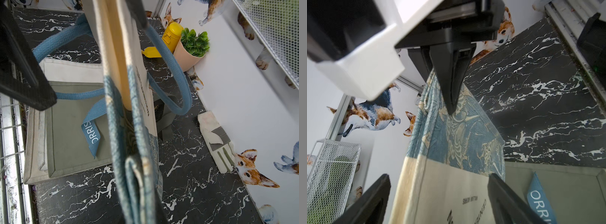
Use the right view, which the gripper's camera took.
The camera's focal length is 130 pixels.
Does the TCP fall short of the canvas bag at pixel column 450, row 151 after 0.05 m along its heading?
[A] Yes [B] No
Answer: B
For alignment with the canvas bag at pixel column 450, row 151, would you move the gripper left or right?
[A] right [B] left
Answer: A
